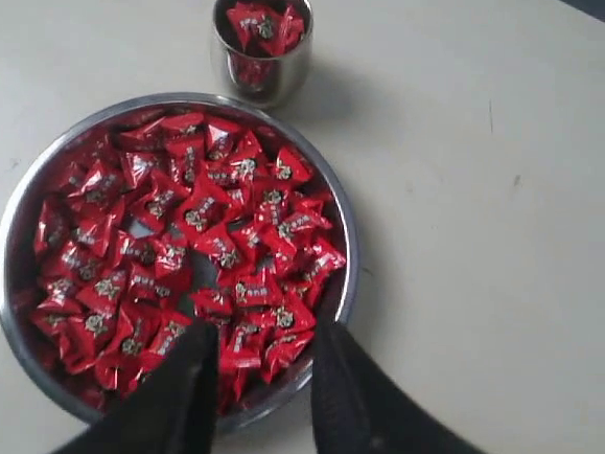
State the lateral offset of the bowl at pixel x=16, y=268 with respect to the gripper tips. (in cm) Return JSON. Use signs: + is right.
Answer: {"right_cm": -16.1}
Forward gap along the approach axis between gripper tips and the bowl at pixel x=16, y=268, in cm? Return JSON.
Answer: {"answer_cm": 20.4}
